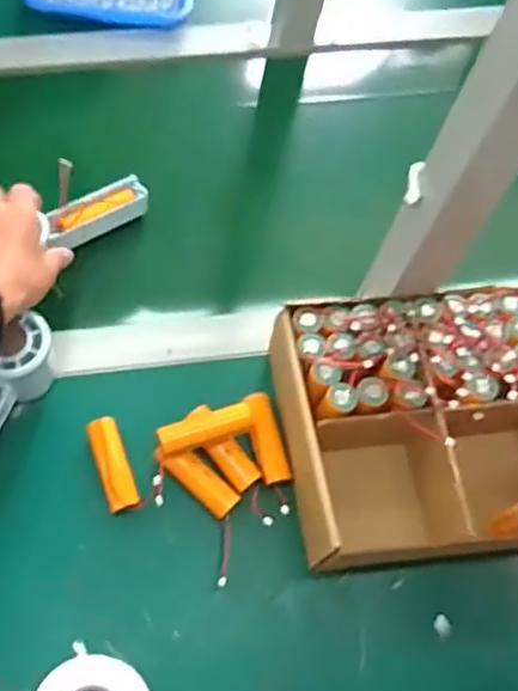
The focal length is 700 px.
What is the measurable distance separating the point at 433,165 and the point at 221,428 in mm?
231

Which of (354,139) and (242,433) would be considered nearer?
(242,433)

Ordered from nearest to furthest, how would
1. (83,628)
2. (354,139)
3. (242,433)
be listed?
(83,628) → (242,433) → (354,139)

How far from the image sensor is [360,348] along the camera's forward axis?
52.1cm

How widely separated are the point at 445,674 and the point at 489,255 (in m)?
1.605

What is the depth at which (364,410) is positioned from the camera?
502 millimetres

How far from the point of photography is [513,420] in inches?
21.76

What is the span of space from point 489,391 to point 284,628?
22.2 centimetres

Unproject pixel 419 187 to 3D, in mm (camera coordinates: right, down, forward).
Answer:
(102, -102, 475)

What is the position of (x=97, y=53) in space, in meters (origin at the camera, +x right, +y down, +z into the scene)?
(-0.172, -0.307, 0.731)

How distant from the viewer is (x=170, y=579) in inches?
19.51

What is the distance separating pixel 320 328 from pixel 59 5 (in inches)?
18.55

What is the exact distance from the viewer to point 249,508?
51.1cm

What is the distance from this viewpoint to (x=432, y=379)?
1.681ft

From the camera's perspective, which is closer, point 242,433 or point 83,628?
point 83,628

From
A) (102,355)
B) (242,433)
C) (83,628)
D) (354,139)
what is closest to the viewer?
(83,628)

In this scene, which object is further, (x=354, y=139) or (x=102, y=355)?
(x=354, y=139)

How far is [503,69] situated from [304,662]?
38.6 centimetres

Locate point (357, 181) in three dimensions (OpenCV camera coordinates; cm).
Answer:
(11.1, -19.2, 84.7)

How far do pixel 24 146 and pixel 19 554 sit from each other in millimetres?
559

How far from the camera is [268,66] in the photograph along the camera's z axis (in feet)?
2.497

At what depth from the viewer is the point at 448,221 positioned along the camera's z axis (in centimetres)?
46.3

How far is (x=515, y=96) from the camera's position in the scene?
1.222 feet
